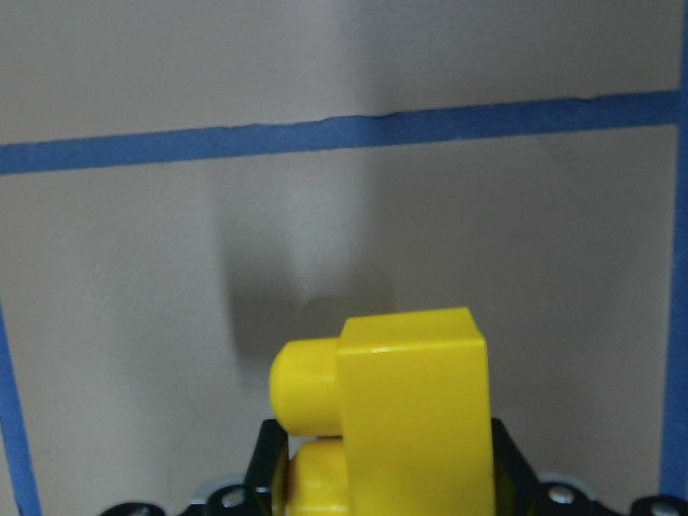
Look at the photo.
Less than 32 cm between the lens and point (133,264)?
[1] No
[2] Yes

[2]

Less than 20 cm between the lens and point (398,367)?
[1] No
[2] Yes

[2]

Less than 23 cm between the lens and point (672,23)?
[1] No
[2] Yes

[2]

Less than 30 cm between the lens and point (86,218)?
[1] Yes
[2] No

[1]

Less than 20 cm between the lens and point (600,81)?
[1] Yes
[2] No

[1]

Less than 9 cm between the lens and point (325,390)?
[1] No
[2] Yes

[1]

